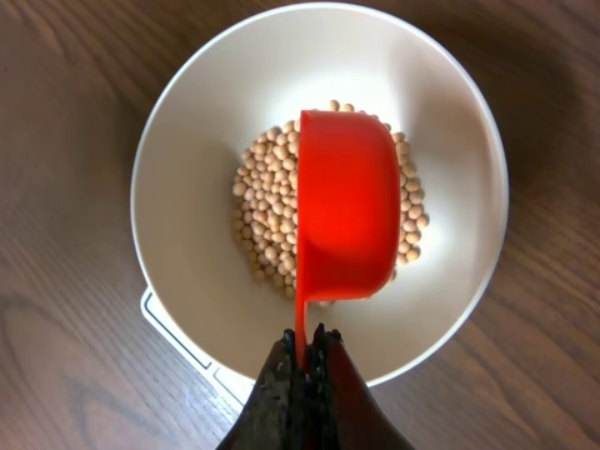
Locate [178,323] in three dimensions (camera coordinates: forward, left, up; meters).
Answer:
(0.191, 0.057, -0.046)

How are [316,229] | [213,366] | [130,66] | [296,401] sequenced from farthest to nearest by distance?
[130,66], [213,366], [316,229], [296,401]

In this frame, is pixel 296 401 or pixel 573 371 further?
pixel 573 371

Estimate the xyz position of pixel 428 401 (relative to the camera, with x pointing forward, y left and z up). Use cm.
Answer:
(25.5, -8.0, -11.1)

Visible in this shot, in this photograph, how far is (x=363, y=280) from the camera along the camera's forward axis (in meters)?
0.095

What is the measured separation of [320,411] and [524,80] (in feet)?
0.805

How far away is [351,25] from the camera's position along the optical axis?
6.77 inches

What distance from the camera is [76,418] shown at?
339 millimetres

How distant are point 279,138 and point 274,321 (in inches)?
4.08

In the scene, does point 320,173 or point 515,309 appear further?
point 515,309

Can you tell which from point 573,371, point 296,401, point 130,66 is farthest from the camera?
point 130,66

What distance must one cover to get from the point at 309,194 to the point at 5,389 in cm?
41.3

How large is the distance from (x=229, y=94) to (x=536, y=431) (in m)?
0.259

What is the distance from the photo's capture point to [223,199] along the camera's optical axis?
239 millimetres

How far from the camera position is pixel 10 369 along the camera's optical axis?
1.185 ft

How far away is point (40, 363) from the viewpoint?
1.150 feet

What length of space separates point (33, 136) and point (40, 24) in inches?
3.87

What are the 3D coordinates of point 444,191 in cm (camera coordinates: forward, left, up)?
(20.1, -7.2, 1.6)

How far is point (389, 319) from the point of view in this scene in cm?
19.8

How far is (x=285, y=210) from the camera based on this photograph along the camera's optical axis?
230mm

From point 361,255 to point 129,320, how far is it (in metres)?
0.283

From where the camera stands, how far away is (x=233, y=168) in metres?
0.240
